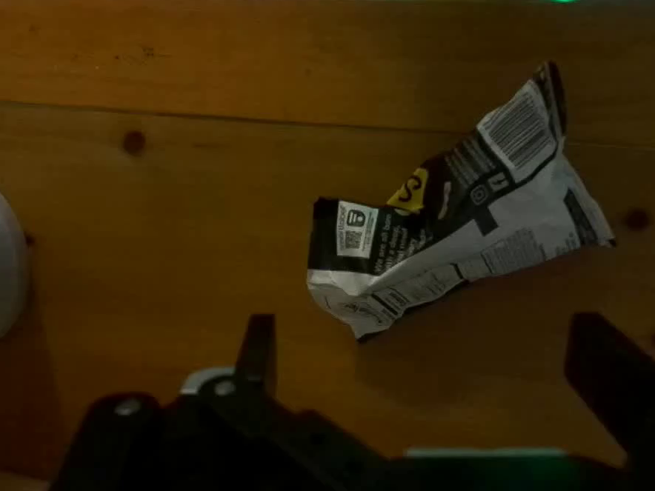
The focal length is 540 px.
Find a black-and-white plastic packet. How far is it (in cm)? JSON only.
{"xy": [492, 209], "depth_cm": 28.2}
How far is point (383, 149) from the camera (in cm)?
35.9
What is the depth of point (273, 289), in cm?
39.0
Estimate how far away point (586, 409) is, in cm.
35.2
